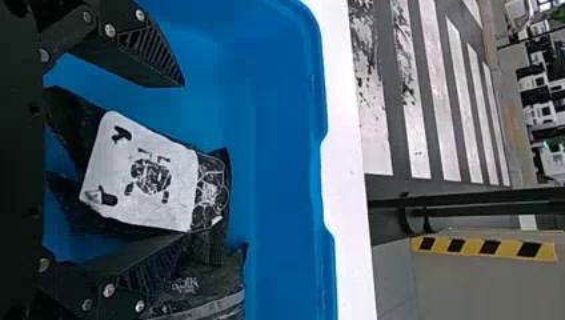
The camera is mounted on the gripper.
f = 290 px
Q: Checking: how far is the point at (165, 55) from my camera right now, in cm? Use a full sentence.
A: The distance between the lens and the point at (165, 55) is 15.5 cm.
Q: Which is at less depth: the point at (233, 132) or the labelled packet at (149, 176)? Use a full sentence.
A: Of the point at (233, 132) and the labelled packet at (149, 176), the one in front from the camera's view is the labelled packet at (149, 176).
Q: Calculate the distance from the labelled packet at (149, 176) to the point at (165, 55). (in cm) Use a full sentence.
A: distance from the labelled packet at (149, 176) to the point at (165, 55) is roughly 6.9 cm
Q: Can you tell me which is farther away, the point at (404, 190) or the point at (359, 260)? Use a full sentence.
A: Measured from the camera, the farther of the point at (404, 190) and the point at (359, 260) is the point at (404, 190).
